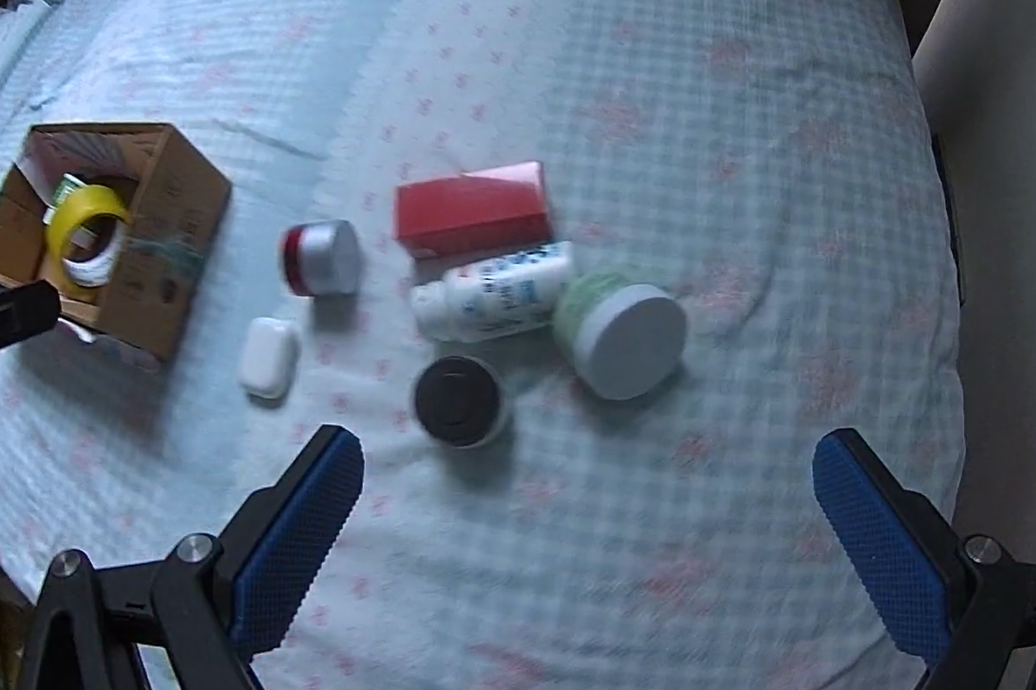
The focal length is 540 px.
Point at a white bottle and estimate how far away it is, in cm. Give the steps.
Pixel: (502, 296)
Opposite edges: (414, 318), (571, 278)
Size in pixels = √((571 − 414)² + (318 − 278)²) = 162 px
Actual size ≈ 9.8 cm
Distance from the camera = focal length × actual size ÷ size in pixels = 540 × 9.8 ÷ 162 = 32.7 cm
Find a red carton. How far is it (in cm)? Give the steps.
Pixel: (487, 209)
Opposite edges: (394, 224), (545, 200)
Size in pixels = √((545 − 394)² + (224 − 200)²) = 153 px
Actual size ≈ 9.9 cm
Distance from the camera = focal length × actual size ÷ size in pixels = 540 × 9.9 ÷ 153 = 34.9 cm
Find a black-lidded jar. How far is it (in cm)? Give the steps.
Pixel: (458, 399)
Opposite edges: (443, 358), (475, 447)
Size in pixels = √((475 − 443)² + (447 − 358)²) = 95 px
Actual size ≈ 5.3 cm
Distance from the camera = focal length × actual size ÷ size in pixels = 540 × 5.3 ÷ 95 = 30.1 cm
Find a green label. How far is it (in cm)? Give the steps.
Pixel: (584, 292)
Opposite edges: (555, 338), (610, 272)
Size in pixels = √((610 − 555)² + (338 − 272)²) = 86 px
Actual size ≈ 4.8 cm
Distance from the camera = focal length × actual size ÷ size in pixels = 540 × 4.8 ÷ 86 = 30.1 cm
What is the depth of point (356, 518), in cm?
29.7
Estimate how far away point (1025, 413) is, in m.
0.36
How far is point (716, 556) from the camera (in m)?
0.28
